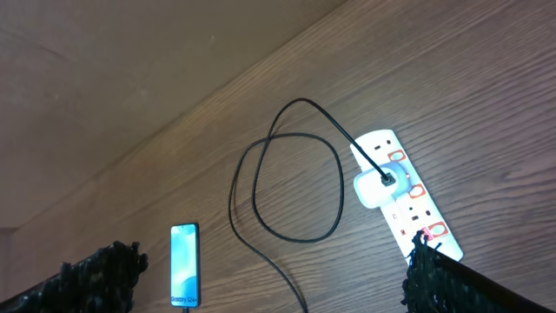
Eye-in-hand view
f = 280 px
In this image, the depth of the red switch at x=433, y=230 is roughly 359 mm.
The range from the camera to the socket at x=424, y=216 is 367 mm.
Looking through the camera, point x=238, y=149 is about 569 mm away.
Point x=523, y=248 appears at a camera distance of 333 mm.
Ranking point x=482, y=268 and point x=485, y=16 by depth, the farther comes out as point x=485, y=16.
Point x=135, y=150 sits 732 mm from the camera.
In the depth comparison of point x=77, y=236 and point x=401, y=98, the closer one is point x=401, y=98.
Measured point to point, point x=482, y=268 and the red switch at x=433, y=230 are 71 mm apart.
